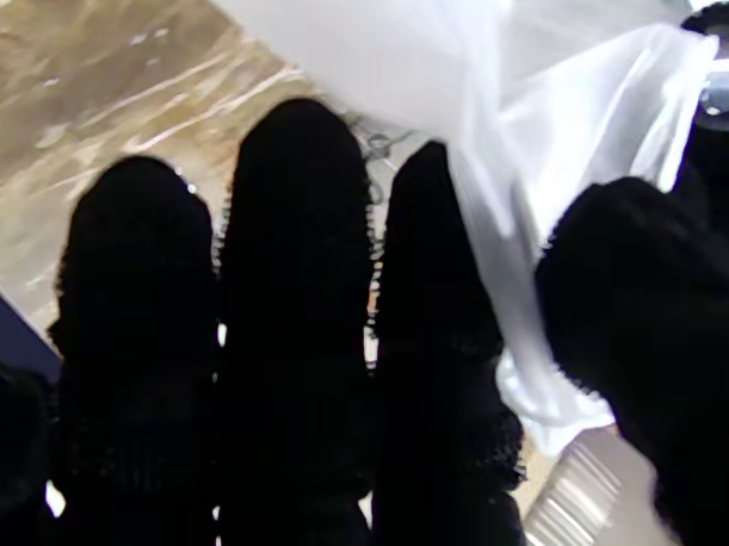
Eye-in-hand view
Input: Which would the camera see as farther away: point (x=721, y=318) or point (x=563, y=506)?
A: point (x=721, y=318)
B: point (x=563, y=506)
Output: B: point (x=563, y=506)
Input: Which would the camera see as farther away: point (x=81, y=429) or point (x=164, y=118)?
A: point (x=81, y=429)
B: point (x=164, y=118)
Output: B: point (x=164, y=118)
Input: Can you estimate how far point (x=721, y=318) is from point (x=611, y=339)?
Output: 1.1 cm
